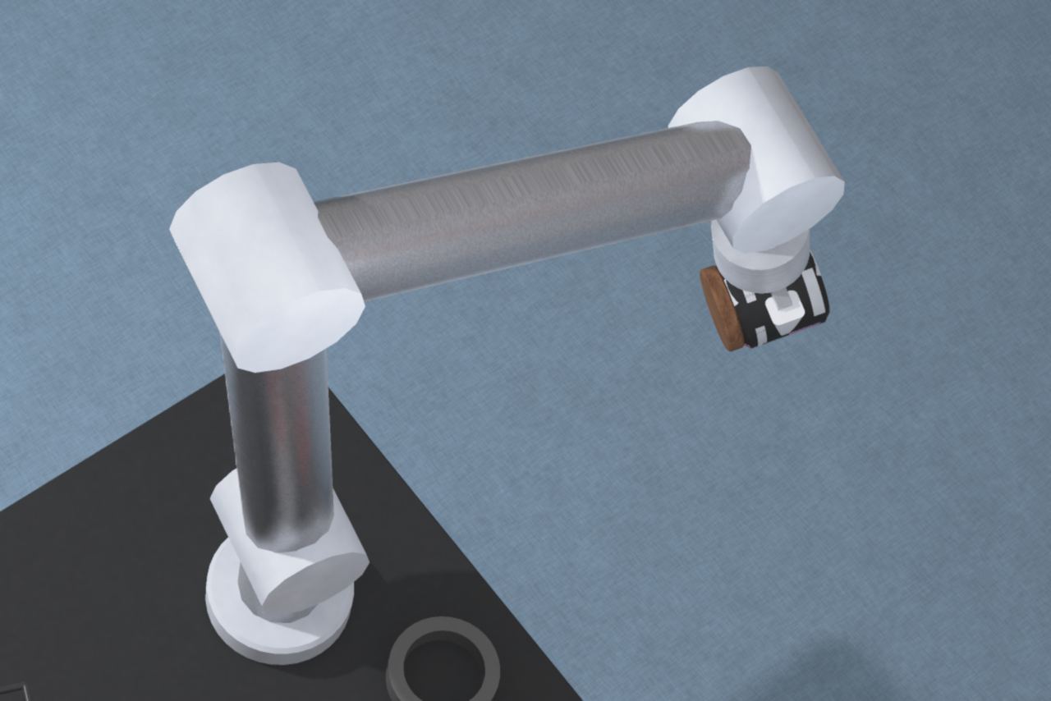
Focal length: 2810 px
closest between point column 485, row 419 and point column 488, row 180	point column 488, row 180
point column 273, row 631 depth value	8.4 ft
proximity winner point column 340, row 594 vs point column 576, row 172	point column 576, row 172
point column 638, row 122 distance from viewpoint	12.1 ft
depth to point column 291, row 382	7.0 ft
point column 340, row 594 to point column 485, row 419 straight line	2.9 ft
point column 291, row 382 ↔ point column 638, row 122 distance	5.4 ft
